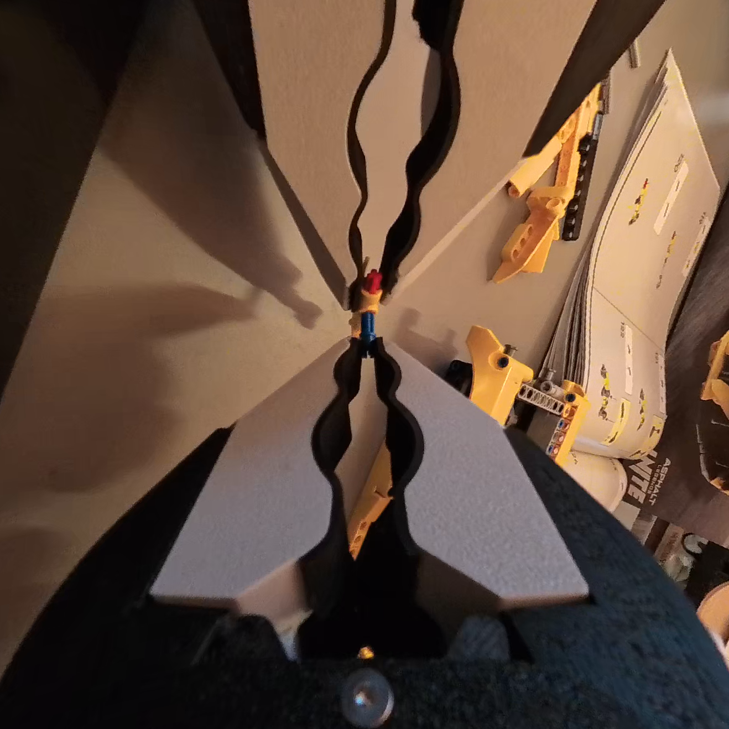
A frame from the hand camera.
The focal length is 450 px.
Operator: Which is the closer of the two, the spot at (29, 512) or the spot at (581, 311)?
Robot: spot at (29, 512)
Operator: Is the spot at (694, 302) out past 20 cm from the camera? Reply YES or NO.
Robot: YES
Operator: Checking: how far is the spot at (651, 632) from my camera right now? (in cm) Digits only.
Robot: 5.6
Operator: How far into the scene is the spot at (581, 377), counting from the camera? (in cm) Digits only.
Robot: 28.5
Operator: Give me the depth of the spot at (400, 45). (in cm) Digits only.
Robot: 18.0
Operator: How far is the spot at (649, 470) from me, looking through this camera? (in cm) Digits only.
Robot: 44.1
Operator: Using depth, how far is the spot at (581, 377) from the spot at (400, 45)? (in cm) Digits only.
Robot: 21.1
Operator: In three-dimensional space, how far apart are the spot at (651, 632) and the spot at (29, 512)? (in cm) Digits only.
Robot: 16.7
